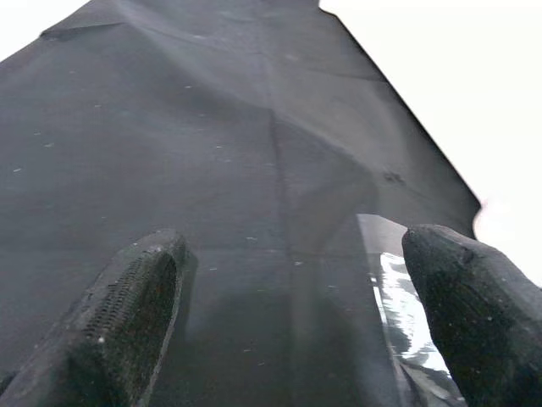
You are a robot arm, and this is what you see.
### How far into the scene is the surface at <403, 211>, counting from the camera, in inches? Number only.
6

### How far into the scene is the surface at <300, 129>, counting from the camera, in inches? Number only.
7

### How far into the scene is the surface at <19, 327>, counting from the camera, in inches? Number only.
4

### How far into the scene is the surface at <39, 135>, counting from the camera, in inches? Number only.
5

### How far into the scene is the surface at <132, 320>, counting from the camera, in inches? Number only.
3

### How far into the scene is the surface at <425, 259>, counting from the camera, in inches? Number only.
3

